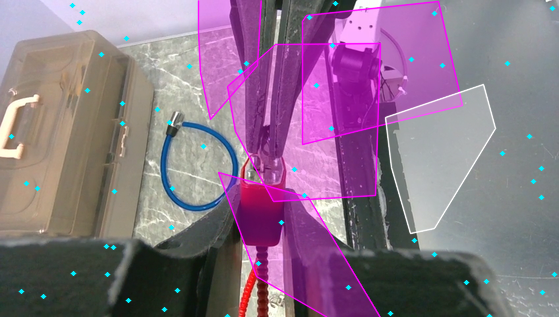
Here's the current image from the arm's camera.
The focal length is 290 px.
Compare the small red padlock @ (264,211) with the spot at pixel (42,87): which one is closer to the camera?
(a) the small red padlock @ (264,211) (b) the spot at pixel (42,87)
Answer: (a)
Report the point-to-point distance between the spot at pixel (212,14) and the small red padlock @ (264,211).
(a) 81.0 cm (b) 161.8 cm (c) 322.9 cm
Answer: (a)
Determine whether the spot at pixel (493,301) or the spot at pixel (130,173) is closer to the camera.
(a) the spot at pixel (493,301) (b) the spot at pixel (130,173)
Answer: (a)
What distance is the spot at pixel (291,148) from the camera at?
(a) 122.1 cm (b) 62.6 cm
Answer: (b)
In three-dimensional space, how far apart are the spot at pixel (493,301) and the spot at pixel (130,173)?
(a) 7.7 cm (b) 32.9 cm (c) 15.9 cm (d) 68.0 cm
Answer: (d)
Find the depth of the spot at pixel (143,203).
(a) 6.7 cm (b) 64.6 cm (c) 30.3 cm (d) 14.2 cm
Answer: (b)
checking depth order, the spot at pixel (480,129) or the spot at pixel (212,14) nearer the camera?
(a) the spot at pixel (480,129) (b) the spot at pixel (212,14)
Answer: (a)
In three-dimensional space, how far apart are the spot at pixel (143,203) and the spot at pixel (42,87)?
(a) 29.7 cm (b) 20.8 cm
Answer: (a)
